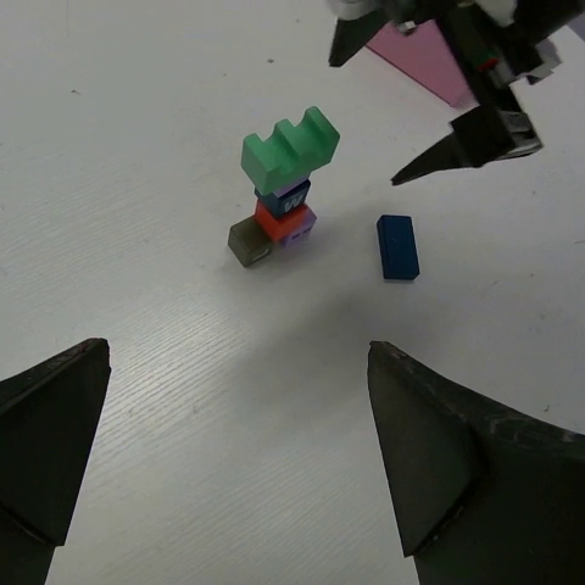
Q1. Does the green block at (301, 149) sit left of your fingertips?
A1. no

Q2. would sliding the dark blue block at (279, 206) to the right take it further from the gripper?
A2. yes

